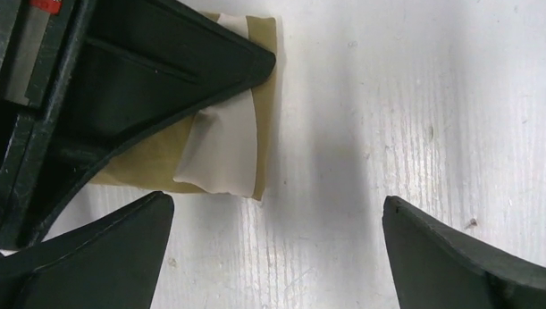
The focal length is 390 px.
What's the distance between the spot at (55, 196) and the spot at (136, 296)?
(a) 0.048 meters
(b) 0.026 meters
(c) 0.090 meters
Answer:
a
Find the depth of the spot at (55, 196).
(a) 0.274 meters
(b) 0.136 meters
Answer:
b
the depth at the spot at (485, 80)?
(a) 0.086 meters
(b) 0.180 meters
(c) 0.041 meters
(d) 0.376 meters
Answer:
b
Work out how far the spot at (136, 296) is from the camera's viewpoint.
(a) 0.057 meters
(b) 0.245 meters
(c) 0.118 meters
Answer:
c
i need the depth for the spot at (198, 288)
(a) 0.083 meters
(b) 0.208 meters
(c) 0.132 meters
(d) 0.328 meters
Answer:
b
What's the straight distance from the spot at (198, 288) over to the spot at (111, 83)?
(a) 0.084 meters
(b) 0.121 meters
(c) 0.059 meters
(d) 0.173 meters
Answer:
b
